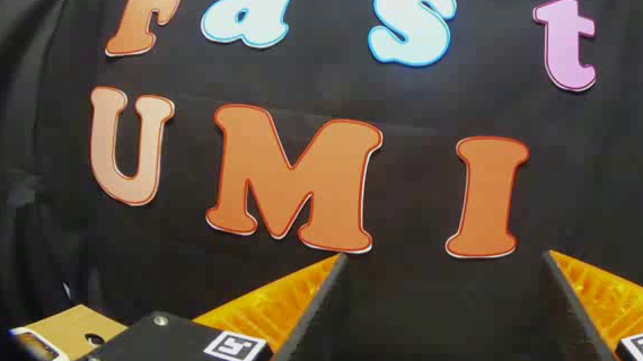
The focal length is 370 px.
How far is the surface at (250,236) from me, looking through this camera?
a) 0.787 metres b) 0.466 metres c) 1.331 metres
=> a)
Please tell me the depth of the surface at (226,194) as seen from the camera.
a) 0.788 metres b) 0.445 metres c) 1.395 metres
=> a)
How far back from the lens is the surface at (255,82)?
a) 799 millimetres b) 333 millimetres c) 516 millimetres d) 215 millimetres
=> a)
